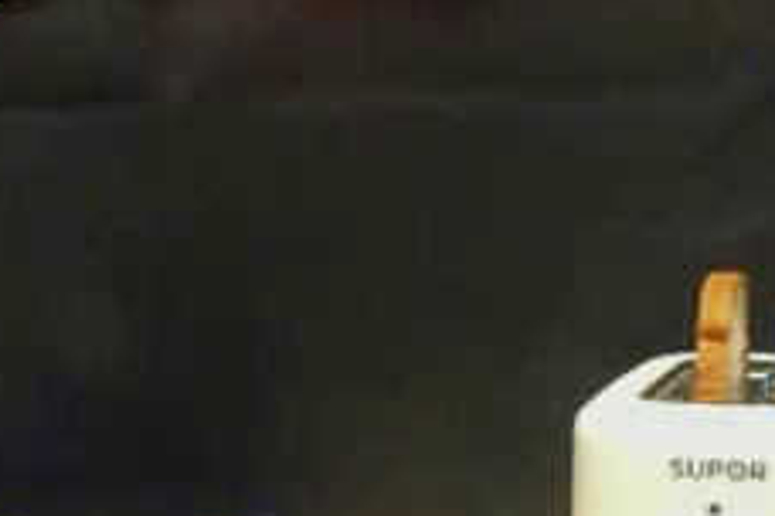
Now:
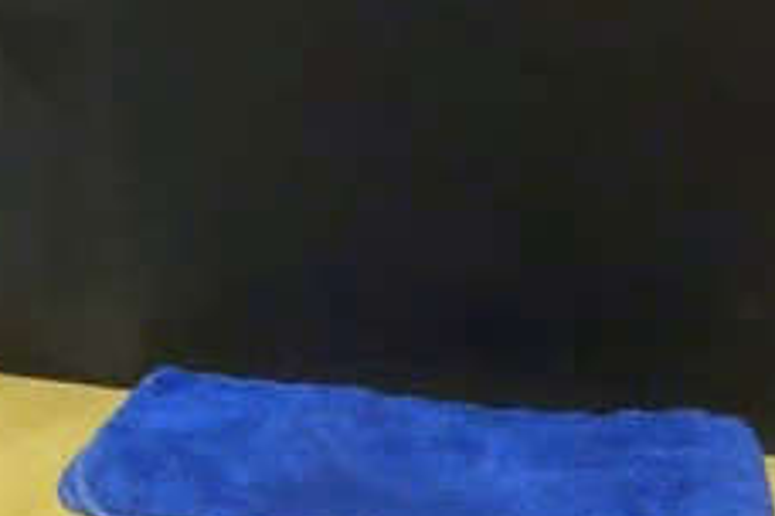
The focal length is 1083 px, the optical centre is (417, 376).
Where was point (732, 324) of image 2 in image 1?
[267, 453]
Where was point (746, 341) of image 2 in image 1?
[292, 470]
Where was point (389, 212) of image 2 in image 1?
out of view
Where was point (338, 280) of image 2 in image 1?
out of view
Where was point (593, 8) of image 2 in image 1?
[120, 185]
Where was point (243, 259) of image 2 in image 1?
out of view
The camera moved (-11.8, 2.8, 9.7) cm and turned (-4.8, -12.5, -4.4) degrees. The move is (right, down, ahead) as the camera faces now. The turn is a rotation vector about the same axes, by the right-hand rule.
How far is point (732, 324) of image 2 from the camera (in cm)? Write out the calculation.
Match in image 1: (267, 453)
Lens distortion: too large to triangulate
Estimated depth ≈ 56.5 cm
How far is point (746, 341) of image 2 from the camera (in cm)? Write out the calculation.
Match in image 1: (292, 470)
Lens distortion: too large to triangulate
Estimated depth ≈ 56.6 cm
